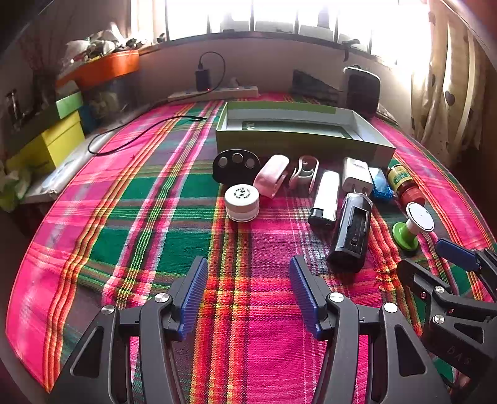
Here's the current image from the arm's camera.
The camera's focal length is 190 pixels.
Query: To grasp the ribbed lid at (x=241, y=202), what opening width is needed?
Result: 26 millimeters
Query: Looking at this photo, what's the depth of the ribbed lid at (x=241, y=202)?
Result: 141 millimeters
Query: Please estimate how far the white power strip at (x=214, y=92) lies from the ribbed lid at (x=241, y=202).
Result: 443 millimeters
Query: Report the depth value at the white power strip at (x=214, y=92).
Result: 442 millimeters
